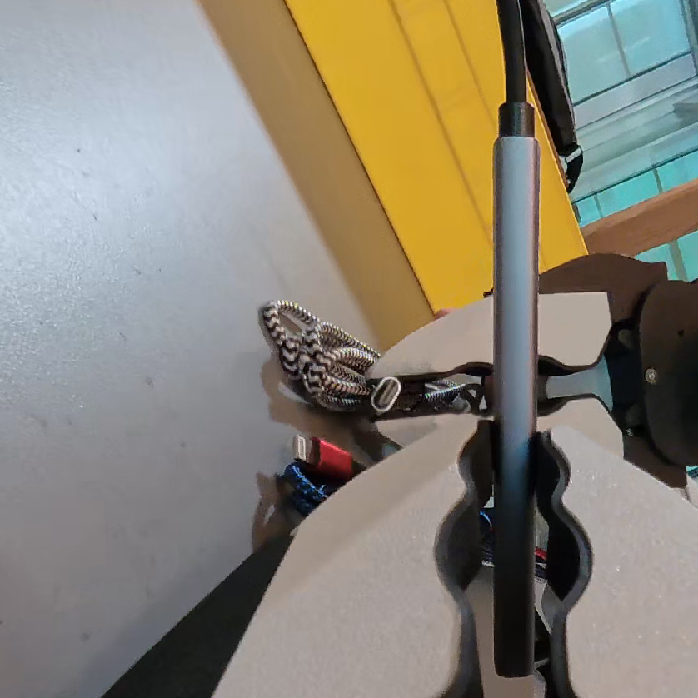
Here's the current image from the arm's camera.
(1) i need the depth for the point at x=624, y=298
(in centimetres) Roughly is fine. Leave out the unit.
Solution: 24
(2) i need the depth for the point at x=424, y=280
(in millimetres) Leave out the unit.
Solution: 429
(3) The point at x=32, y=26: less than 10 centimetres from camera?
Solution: No.
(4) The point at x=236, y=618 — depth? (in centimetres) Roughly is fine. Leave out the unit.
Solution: 8
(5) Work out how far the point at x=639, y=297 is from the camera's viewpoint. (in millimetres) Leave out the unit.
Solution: 243
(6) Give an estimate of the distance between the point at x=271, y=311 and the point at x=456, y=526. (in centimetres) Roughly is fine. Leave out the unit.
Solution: 12
